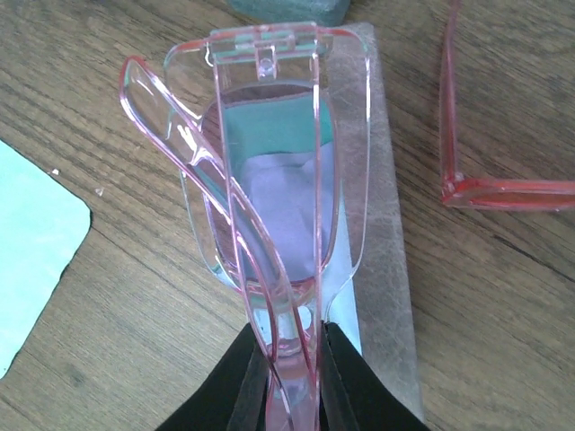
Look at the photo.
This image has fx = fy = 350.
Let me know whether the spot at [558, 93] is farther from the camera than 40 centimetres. no
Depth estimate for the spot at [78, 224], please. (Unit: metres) Approximately 0.220 metres.
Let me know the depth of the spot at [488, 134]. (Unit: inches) About 7.1 inches from the camera.
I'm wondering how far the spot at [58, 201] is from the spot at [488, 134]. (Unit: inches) 10.0 inches
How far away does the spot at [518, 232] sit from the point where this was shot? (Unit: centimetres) It's roughly 17.9 centimetres from the lens.
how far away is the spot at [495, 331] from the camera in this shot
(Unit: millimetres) Maybe 182 millimetres.
